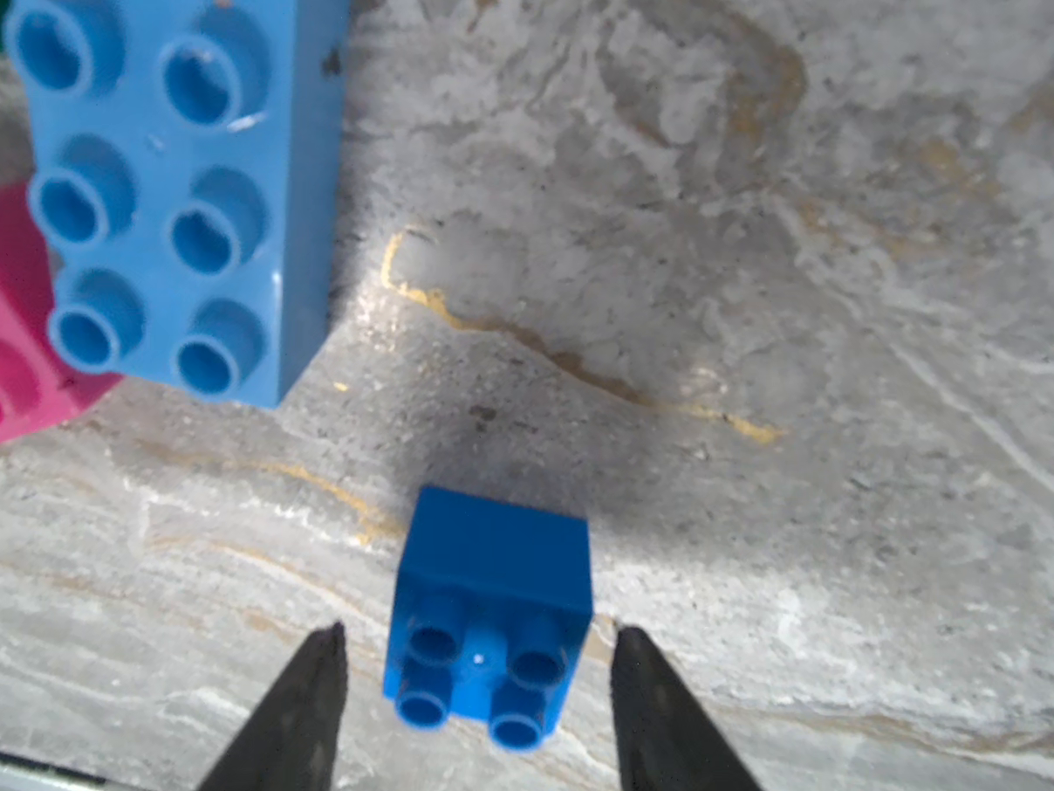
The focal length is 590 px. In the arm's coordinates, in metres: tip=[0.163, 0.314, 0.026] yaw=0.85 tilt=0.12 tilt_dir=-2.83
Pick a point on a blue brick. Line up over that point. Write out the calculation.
Blue brick: at (489, 607)
Where the gripper would land: (485, 664)
Error right in the image ≈ 0.000 m
Error up in the image ≈ 0.011 m
Image right, in the arm's axes = (cos(yaw), sin(yaw)) = (cos(0.85), sin(0.85)) = (0.660, 0.751)
Image up, in the arm's axes = (-sin(yaw), cos(yaw)) = (-0.751, 0.660)
Move = error right × image right + error up × image up = 0.000 × (0.660, 0.751) + 0.011 × (-0.751, 0.660) = (-0.008, 0.007) m
New position = tip + move = (0.163, 0.314) + (-0.008, 0.007) = (0.155, 0.321) m
Length of the move = √((-0.008)² + 0.007²) = 0.011 m
Already lined up (within 0.02 m)? 0.011 < 0.02, so yes
